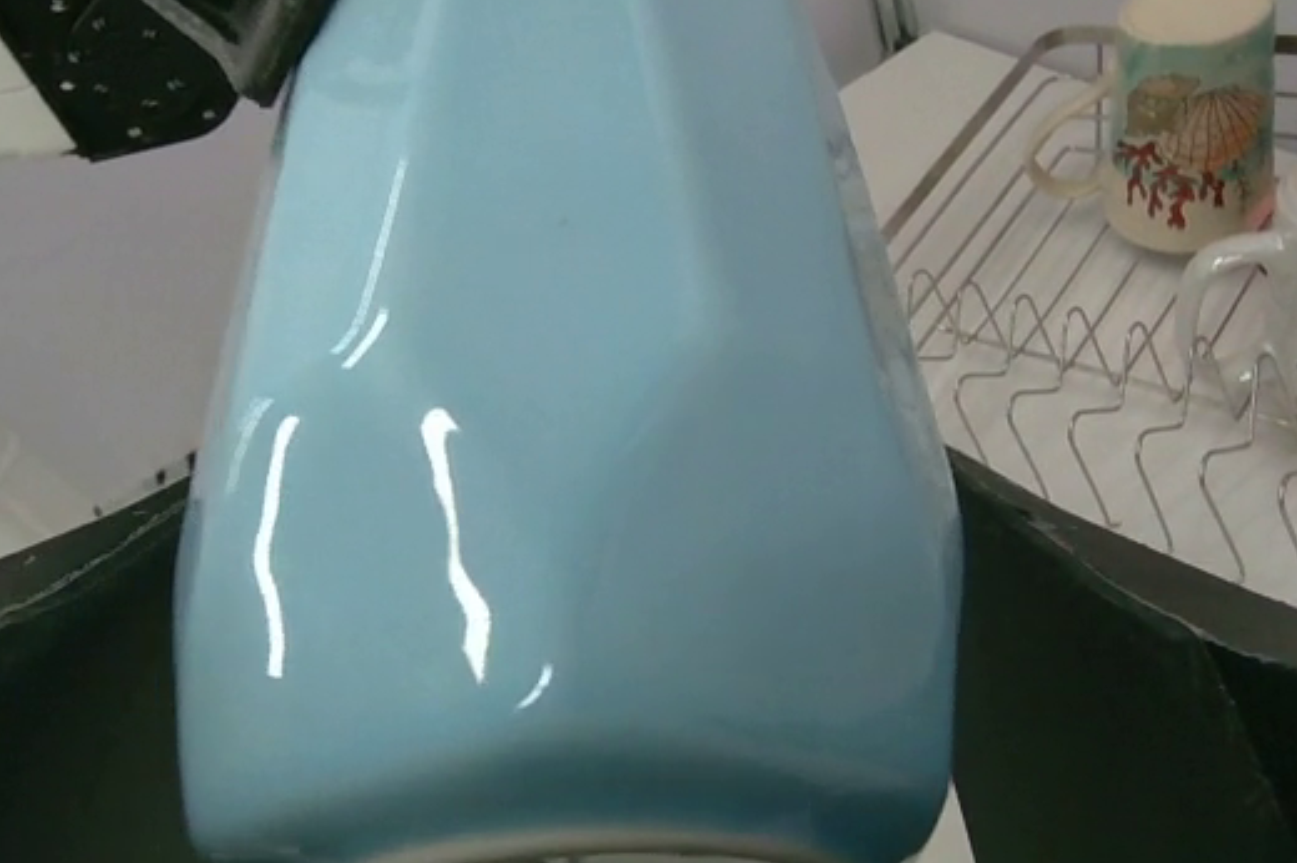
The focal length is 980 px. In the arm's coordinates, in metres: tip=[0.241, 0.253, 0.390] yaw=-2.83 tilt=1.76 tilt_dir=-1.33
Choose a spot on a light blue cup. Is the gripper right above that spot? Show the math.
Light blue cup: at (572, 549)
Where the gripper would land: (594, 454)
Offset right in the image ≈ 0.019 m, ignoring height (the point only appears left of the landing spot because of the viewpoint)
Offset up in the image ≈ -0.063 m
Image right, in the arm's axes = (cos(yaw), sin(yaw)) = (cos(-2.83), sin(-2.83)) = (-0.952, -0.307)
Image up, in the arm's axes = (-sin(yaw), cos(yaw)) = (0.307, -0.952)
Move = offset right × image right + offset up × image up = 0.019 × (-0.952, -0.307) + (-0.063) × (0.307, -0.952) = (-0.037, 0.054) m
Goal = tip + move = (0.241, 0.253) + (-0.037, 0.054) = (0.204, 0.307) m
Length of the move = √((-0.037)² + 0.054²) = 0.065 m
Lined up (within 0.02 m)? 0.065 ≥ 0.02, so no
